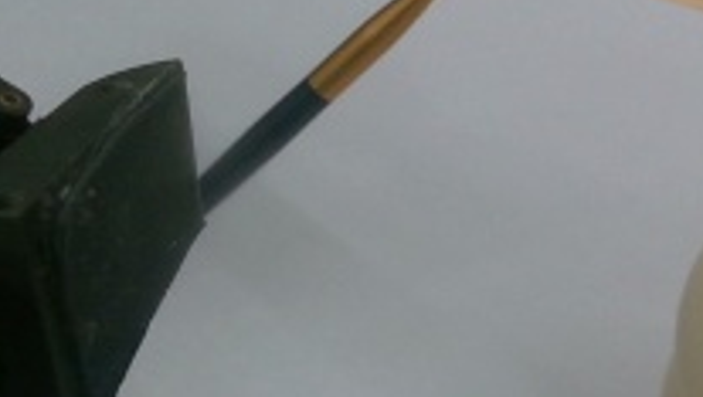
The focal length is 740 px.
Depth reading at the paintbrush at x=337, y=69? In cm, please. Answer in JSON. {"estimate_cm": 14.3}
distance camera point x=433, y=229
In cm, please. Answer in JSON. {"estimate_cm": 28.9}
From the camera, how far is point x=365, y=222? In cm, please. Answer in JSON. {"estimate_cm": 29.8}
